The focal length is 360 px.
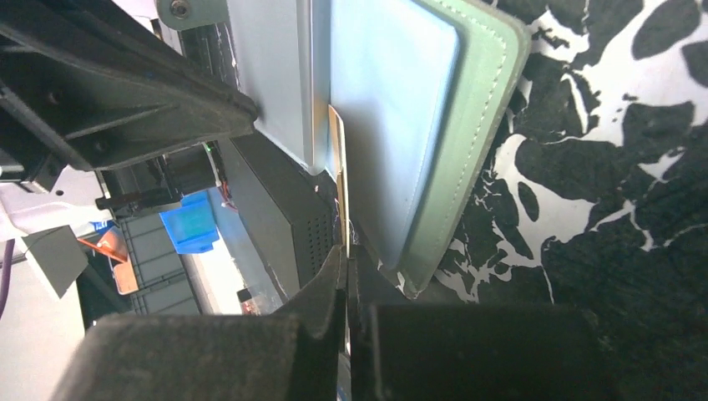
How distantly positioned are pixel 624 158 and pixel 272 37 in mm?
126

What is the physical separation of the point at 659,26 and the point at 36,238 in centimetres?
117.6

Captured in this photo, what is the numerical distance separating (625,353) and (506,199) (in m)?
0.043

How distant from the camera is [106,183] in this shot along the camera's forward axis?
0.403 meters

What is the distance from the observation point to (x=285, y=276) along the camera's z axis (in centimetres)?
25.8

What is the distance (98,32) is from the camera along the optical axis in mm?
143

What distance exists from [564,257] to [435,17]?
0.064 m

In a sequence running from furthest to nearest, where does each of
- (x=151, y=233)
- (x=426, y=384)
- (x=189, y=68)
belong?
(x=151, y=233) > (x=189, y=68) > (x=426, y=384)

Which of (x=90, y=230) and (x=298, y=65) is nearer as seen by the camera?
(x=298, y=65)

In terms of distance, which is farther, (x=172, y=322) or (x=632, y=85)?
(x=632, y=85)

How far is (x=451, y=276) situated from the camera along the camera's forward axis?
12.9 cm

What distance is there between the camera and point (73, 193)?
388mm

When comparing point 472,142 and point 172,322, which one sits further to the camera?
point 472,142

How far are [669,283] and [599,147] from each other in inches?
1.14

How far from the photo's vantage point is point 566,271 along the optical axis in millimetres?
87

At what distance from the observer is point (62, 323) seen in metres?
2.399

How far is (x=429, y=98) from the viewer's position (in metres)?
0.096

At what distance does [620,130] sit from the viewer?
66 millimetres

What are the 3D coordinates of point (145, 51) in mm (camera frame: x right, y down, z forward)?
(-88, -65, 152)

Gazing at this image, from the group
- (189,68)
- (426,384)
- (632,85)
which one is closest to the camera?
(426,384)

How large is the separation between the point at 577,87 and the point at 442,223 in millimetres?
55

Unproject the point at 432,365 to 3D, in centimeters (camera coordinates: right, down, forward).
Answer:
(0.7, 1.5, 3.3)

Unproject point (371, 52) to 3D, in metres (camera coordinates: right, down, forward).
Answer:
(0.005, -0.047, 0.111)
